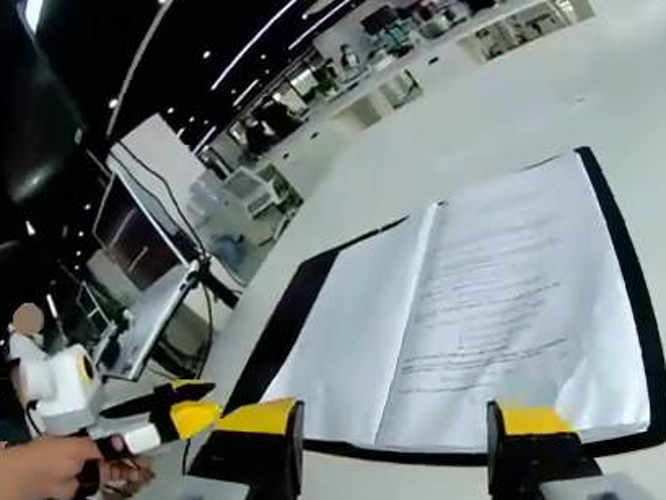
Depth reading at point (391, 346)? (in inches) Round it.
11 inches

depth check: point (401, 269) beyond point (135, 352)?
No

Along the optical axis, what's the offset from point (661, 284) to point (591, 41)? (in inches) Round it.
13 inches

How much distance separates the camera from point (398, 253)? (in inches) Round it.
16 inches

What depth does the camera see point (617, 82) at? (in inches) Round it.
13 inches

